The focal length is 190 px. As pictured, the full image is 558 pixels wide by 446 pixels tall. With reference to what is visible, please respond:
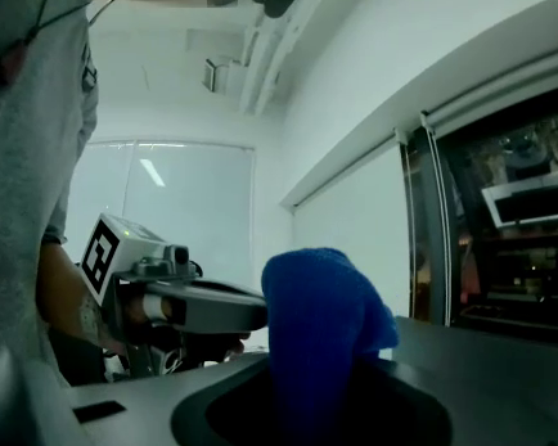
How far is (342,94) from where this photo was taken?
941 millimetres

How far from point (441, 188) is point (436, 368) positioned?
0.60m

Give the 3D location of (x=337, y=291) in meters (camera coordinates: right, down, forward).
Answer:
(0.023, 0.027, 0.072)

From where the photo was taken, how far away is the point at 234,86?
1.99 m

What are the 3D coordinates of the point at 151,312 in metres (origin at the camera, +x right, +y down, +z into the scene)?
(-0.110, 0.070, 0.141)

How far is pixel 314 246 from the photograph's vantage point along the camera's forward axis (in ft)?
4.67

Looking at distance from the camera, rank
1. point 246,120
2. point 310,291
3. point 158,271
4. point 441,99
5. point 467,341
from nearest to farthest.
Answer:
1. point 310,291
2. point 158,271
3. point 467,341
4. point 441,99
5. point 246,120

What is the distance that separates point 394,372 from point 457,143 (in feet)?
2.92

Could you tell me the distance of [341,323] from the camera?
0.07 m

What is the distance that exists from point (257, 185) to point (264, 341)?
1.38 metres

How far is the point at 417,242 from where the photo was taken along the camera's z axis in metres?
0.64

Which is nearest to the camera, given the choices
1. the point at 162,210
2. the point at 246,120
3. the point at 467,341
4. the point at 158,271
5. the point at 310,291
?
the point at 310,291

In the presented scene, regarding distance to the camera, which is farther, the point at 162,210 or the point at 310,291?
the point at 162,210

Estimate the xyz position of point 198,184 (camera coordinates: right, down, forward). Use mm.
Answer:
(-734, -360, 1771)

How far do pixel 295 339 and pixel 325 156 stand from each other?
1107mm

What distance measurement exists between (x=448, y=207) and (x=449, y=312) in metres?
0.38

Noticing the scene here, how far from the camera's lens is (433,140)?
0.60m

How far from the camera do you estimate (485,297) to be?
1.370ft

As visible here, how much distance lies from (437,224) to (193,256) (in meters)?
1.72

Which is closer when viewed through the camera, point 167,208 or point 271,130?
point 167,208

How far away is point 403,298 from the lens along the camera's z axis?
2.063 ft

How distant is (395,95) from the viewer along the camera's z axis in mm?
584
